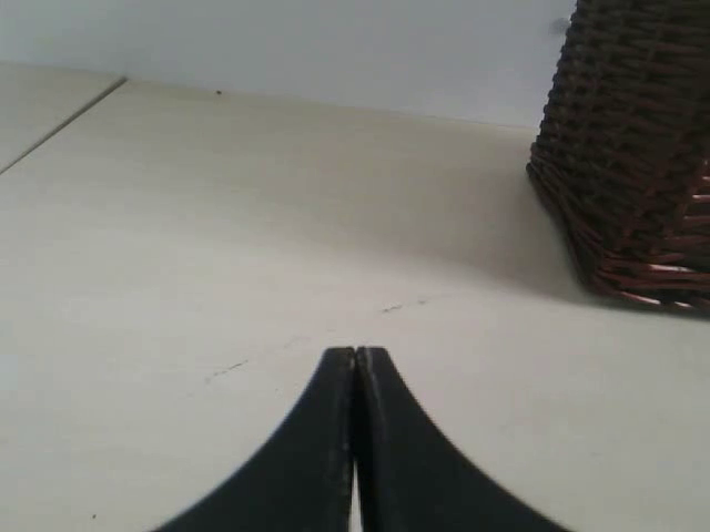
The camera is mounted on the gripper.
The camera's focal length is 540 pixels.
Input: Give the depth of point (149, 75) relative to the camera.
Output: 0.680 metres
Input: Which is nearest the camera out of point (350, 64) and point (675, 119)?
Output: point (675, 119)
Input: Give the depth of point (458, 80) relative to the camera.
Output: 0.643 metres
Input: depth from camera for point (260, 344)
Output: 0.348 metres
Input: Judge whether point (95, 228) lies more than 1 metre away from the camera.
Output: nope
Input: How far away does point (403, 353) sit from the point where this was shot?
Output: 0.351 metres
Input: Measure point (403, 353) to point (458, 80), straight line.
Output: 0.402 metres
